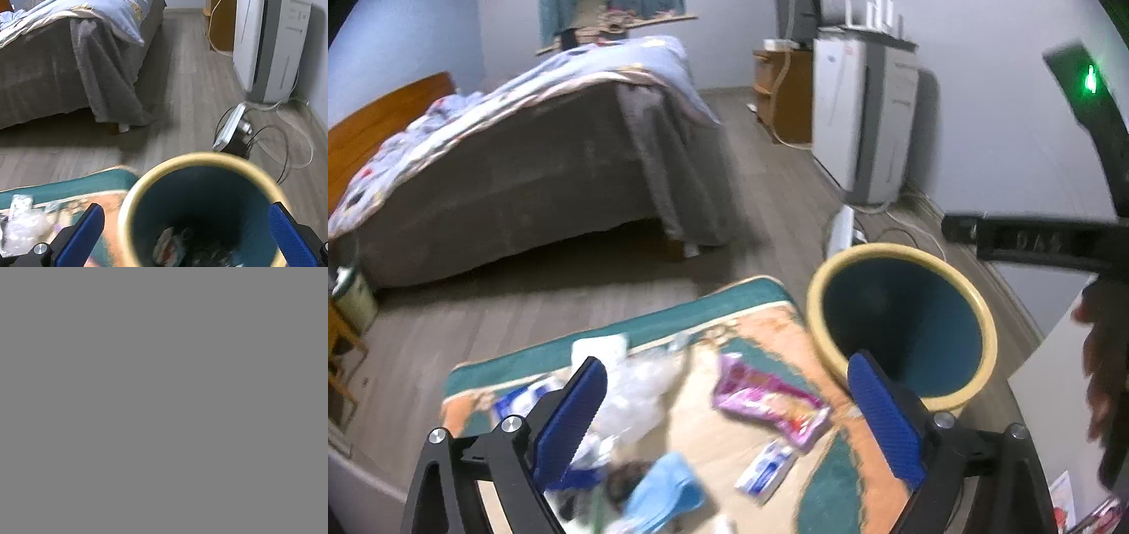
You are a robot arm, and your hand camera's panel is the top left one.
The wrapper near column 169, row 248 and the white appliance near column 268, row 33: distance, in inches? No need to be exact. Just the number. 32
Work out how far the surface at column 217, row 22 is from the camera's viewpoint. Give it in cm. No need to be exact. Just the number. 122
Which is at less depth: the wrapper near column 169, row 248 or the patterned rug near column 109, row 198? patterned rug
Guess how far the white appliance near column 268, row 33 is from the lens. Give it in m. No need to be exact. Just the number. 0.66
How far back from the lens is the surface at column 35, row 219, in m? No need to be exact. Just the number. 0.29
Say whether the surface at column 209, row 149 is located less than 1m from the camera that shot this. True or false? true
